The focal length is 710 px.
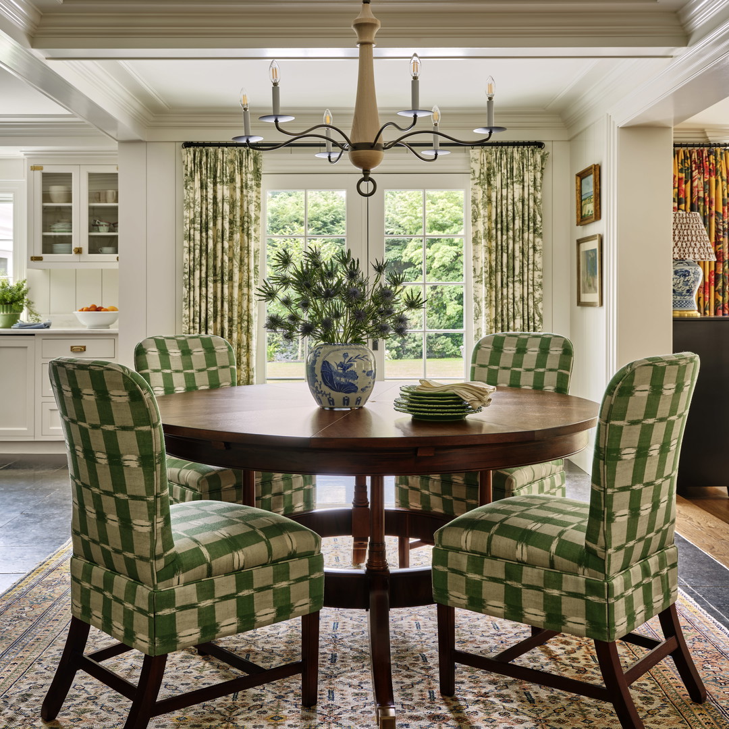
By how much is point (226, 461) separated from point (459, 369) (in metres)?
3.98

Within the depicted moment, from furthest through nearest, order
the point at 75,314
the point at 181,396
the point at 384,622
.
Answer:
the point at 75,314 > the point at 181,396 > the point at 384,622

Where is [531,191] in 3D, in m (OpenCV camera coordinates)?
(1.27, -1.32, 5.42)

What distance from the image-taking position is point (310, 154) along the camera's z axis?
18.2 feet

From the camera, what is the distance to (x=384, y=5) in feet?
11.3

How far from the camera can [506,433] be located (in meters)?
1.80

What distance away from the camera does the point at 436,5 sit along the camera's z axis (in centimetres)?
346

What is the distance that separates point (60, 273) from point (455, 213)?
3489 millimetres

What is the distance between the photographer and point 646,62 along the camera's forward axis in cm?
389

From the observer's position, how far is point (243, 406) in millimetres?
2357

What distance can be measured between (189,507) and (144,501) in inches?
17.9

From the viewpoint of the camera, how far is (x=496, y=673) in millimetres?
2094

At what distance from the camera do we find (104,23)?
11.6 ft

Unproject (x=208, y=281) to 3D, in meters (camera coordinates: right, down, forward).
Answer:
(-1.19, -0.64, 5.42)

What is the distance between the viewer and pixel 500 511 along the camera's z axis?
6.58 ft

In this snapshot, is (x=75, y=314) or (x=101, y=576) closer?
(x=101, y=576)

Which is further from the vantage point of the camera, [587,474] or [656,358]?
[587,474]

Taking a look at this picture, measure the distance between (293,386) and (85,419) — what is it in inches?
56.8

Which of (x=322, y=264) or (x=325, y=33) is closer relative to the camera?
(x=322, y=264)

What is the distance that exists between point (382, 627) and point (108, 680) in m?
0.79

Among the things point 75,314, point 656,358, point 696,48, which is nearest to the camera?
point 656,358

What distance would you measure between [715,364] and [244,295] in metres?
3.31

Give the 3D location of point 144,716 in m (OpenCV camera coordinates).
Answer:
(-0.52, 0.83, 1.67)
